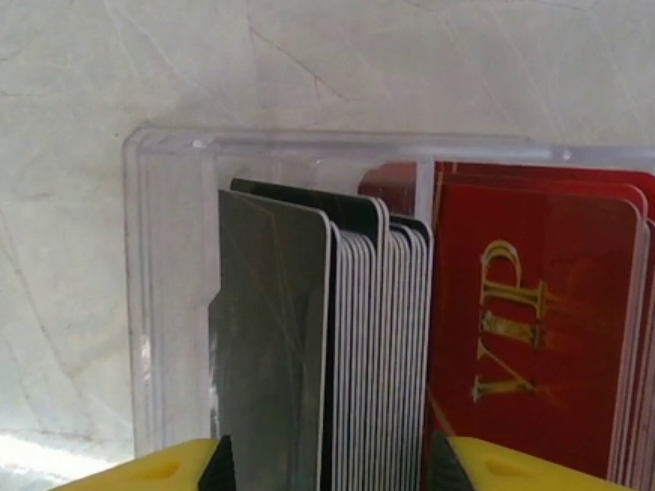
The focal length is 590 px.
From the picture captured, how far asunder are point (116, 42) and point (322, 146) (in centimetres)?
5.0

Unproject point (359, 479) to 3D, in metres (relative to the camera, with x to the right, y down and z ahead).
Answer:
(0.005, 0.035, 0.087)

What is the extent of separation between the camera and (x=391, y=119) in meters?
0.14

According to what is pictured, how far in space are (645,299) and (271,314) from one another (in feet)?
0.19

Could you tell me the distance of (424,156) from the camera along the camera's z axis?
14.3 centimetres

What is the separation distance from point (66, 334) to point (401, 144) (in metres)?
0.09

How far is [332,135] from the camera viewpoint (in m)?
0.14

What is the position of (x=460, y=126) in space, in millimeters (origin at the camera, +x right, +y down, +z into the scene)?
(32, -29, 143)

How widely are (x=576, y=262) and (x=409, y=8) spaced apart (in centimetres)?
7.4

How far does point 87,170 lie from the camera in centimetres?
12.9

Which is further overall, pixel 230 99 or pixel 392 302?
pixel 230 99

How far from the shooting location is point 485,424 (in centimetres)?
10.3

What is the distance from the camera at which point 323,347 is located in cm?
8.2

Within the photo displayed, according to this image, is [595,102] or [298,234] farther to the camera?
[595,102]

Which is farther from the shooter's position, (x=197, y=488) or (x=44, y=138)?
(x=44, y=138)

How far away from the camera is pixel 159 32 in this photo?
0.13 m

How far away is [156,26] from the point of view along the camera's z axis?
127 mm

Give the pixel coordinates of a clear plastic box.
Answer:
(172, 262)
